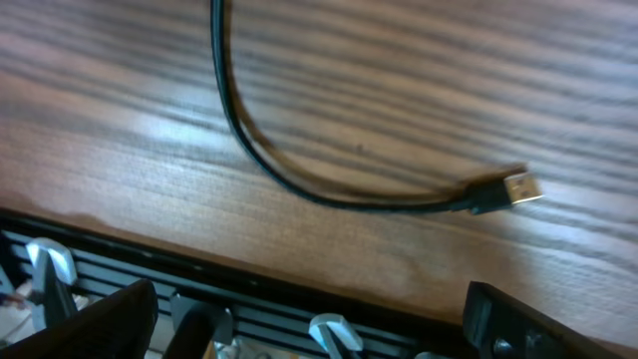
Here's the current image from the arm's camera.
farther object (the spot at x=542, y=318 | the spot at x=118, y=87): spot at x=118, y=87
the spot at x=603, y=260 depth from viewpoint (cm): 18
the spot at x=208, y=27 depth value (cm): 14
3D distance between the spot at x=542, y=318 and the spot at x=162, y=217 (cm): 21
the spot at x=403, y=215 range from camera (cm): 18
